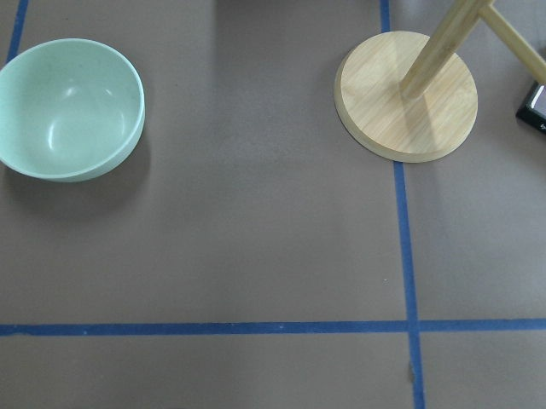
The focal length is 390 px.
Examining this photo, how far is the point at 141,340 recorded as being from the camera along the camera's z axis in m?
0.34

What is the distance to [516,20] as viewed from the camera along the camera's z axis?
45.0cm

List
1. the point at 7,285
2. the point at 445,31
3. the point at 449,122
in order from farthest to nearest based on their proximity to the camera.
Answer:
the point at 449,122 → the point at 7,285 → the point at 445,31

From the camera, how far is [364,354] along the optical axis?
346 mm

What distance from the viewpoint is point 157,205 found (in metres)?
0.37

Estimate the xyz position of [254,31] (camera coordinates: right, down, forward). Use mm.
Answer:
(-21, -188, 430)

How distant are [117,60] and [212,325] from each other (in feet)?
0.82

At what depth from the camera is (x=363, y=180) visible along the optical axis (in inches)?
15.34

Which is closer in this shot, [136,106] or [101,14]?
[136,106]

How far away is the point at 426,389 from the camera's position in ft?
1.12

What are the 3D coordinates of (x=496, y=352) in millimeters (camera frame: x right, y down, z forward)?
(199, 134, 352)

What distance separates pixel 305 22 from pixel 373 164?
178mm

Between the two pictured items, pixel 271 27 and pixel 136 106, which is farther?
pixel 271 27

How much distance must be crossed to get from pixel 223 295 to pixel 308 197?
0.12m

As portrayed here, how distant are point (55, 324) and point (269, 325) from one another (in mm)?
185

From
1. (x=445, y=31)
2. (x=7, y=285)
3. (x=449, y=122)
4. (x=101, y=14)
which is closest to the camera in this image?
(x=445, y=31)

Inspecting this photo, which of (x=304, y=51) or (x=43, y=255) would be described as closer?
(x=43, y=255)

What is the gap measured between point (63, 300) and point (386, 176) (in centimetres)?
32.0

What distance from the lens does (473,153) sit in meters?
0.40

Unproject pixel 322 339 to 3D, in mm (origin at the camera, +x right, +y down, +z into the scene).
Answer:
(42, 120, 347)

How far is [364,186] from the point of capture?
38.8 centimetres

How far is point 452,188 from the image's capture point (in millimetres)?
392

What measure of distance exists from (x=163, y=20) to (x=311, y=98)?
184mm
